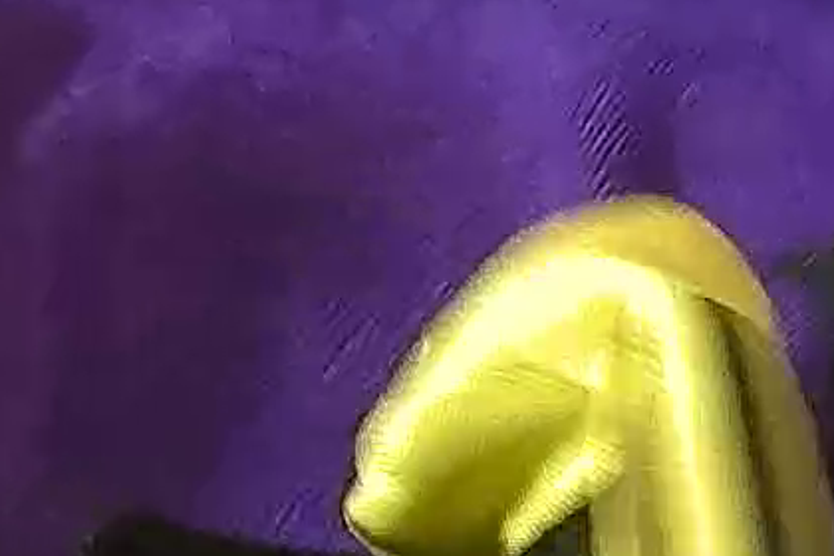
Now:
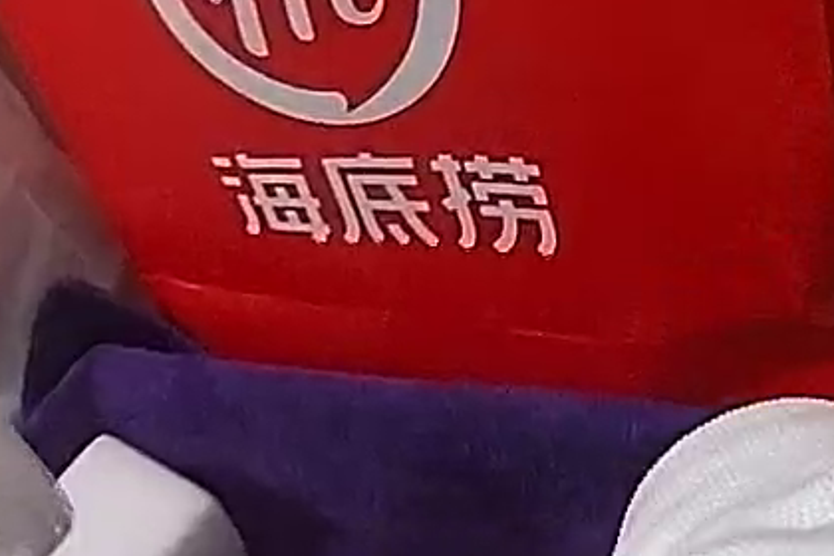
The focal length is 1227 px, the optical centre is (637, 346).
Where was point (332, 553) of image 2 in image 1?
[86, 61]
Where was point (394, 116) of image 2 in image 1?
out of view
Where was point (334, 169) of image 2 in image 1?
out of view
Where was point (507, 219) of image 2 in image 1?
out of view
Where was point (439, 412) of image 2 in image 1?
out of view
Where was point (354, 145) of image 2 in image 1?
out of view
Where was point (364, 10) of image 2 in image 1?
out of view
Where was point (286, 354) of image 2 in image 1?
out of view
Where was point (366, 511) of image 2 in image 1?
out of view
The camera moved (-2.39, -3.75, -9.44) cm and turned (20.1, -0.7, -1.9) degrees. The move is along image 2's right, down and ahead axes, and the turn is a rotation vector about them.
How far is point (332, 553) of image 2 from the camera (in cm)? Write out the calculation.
Match in image 1: (86, 61)
Lens distortion: too large to triangulate
Estimated depth ~ 32.3 cm
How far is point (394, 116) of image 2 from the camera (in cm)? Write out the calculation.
Match in image 1: out of view, so can't triangulate
Estimated depth ~ 26.6 cm
